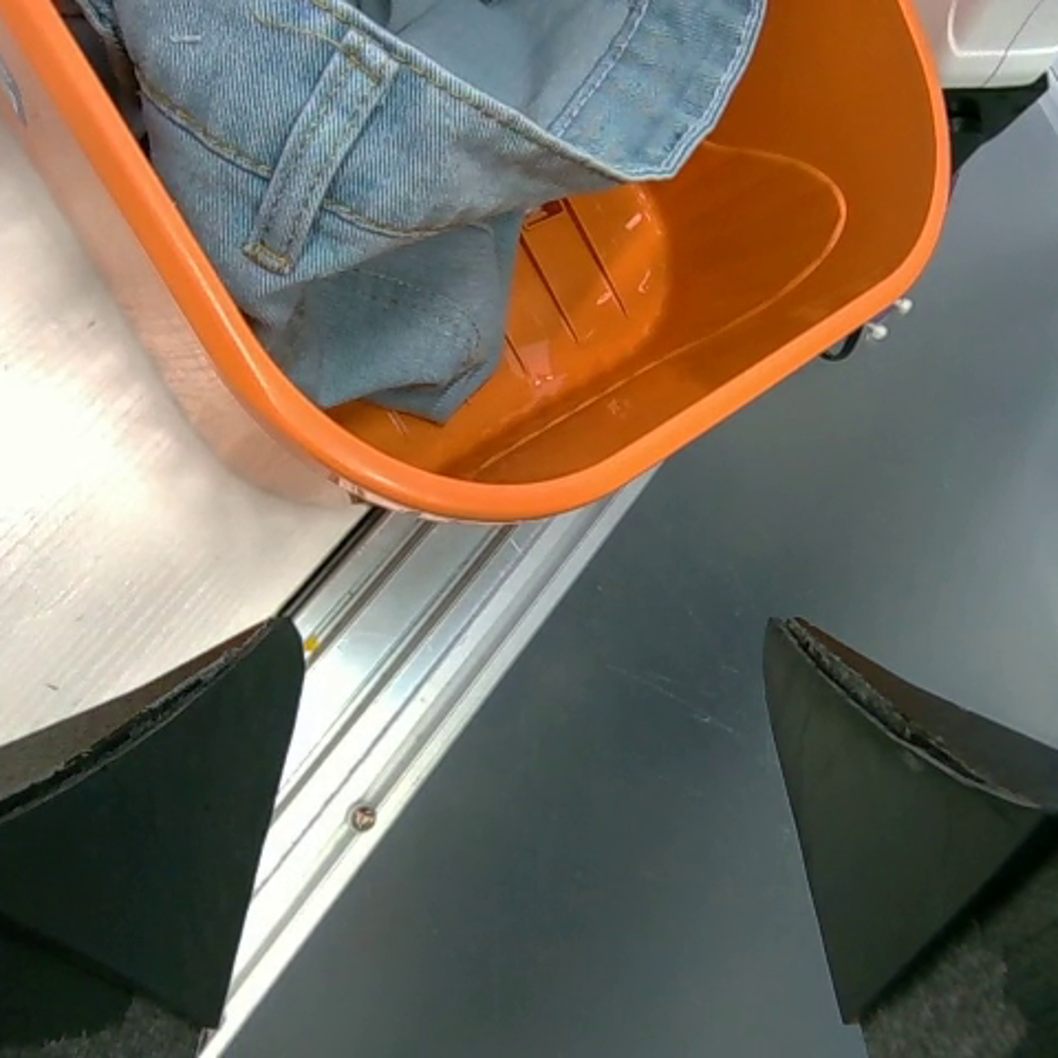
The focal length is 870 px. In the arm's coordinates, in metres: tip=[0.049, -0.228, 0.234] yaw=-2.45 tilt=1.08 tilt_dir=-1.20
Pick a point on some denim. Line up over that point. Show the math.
Denim: pixel (355, 155)
Going straight down, the gripper lands at: (263, 631)
Gap right in the picture ≈ -0.019 m, ignoring height (the point only appears right of the landing spot because of the viewpoint)
Gap up in the picture ≈ 0.108 m
Picture right, in the arm's axes = (cos(yaw), sin(yaw)) = (cos(-2.45), sin(-2.45)) = (-0.770, -0.638)
Picture up, in the arm's axes = (-sin(yaw), cos(yaw)) = (0.638, -0.770)
Move = gap right × picture right + gap up × picture up = -0.019 × (-0.770, -0.638) + 0.108 × (0.638, -0.770) = (0.084, -0.071) m
Goal = tip + move = (0.049, -0.228) + (0.084, -0.071) = (0.133, -0.299) m
Length of the move = √(0.084² + (-0.071)²) = 0.110 m
Lined up to begin with (within 0.02 m)? 0.110 ≥ 0.02, so no
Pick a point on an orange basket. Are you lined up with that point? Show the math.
Orange basket: pixel (668, 298)
Going straight down, the gripper lands at: (263, 631)
Gap right in the picture ≈ 0.177 m
Gap up in the picture ≈ 0.161 m
Picture right, in the arm's axes = (cos(yaw), sin(yaw)) = (cos(-2.45), sin(-2.45)) = (-0.770, -0.638)
Picture up, in the arm's axes = (-sin(yaw), cos(yaw)) = (0.638, -0.770)
Move = gap right × picture right + gap up × picture up = 0.177 × (-0.770, -0.638) + 0.161 × (0.638, -0.770) = (-0.034, -0.237) m
Goal = tip + move = (0.049, -0.228) + (-0.034, -0.237) = (0.015, -0.465) m
Length of the move = √((-0.034)² + (-0.237)²) = 0.239 m
Lined up (within 0.02 m)? 0.239 ≥ 0.02, so no
